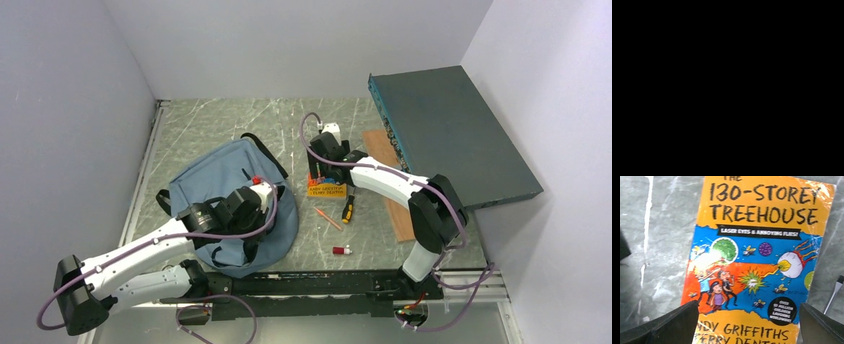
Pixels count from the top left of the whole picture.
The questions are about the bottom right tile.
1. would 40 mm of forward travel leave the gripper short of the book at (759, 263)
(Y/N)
Y.
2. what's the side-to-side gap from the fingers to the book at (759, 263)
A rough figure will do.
Looks like 10 mm right.
